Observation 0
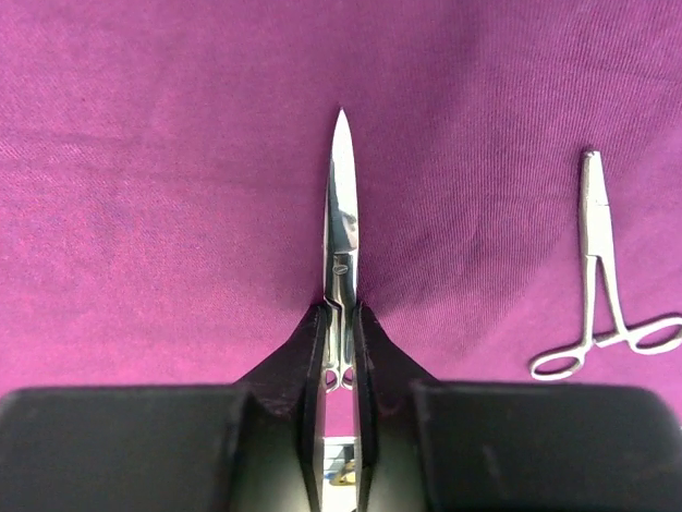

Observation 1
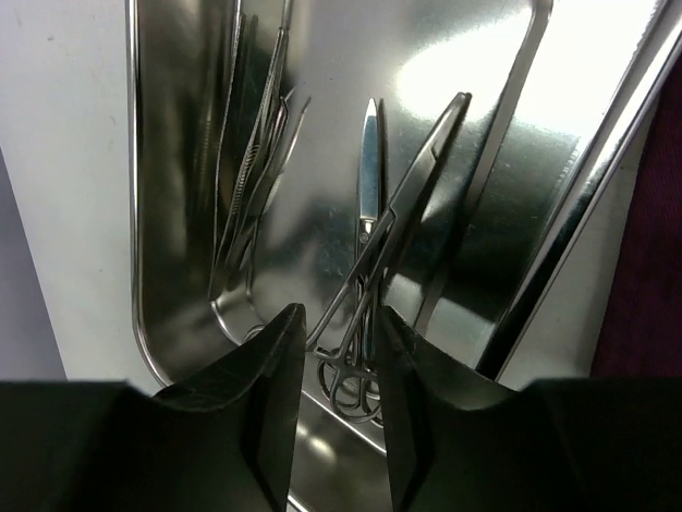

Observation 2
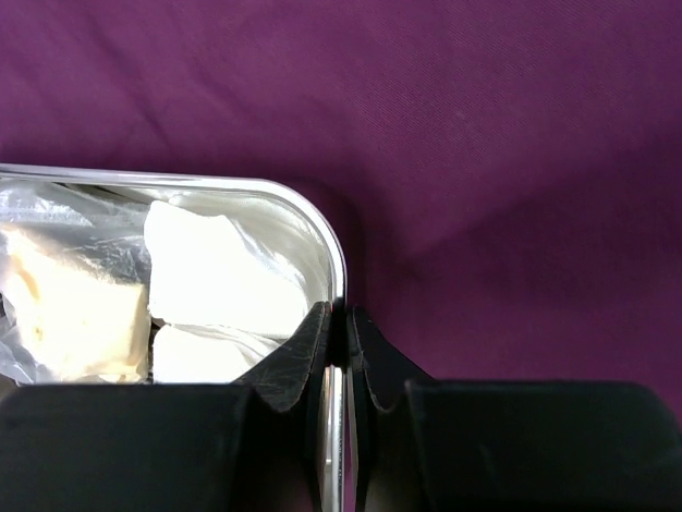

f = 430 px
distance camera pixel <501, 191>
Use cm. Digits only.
14.2
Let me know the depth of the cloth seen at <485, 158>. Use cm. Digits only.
14.0
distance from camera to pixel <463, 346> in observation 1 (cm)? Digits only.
16.0
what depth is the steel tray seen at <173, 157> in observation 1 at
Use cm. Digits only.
19.4
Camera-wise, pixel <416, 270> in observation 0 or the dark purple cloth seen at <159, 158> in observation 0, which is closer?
dark purple cloth seen at <159, 158> in observation 0
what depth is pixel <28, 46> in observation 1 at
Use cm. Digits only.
28.9
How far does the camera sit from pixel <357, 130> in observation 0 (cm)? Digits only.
9.0
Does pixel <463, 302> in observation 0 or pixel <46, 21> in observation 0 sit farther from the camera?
pixel <463, 302> in observation 0
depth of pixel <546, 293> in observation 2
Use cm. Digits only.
14.8
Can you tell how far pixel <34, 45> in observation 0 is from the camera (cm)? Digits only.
7.1
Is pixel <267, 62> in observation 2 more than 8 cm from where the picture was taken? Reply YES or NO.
YES
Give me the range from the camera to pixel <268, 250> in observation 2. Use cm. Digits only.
17.0
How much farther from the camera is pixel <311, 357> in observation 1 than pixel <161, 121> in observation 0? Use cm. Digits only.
12.4
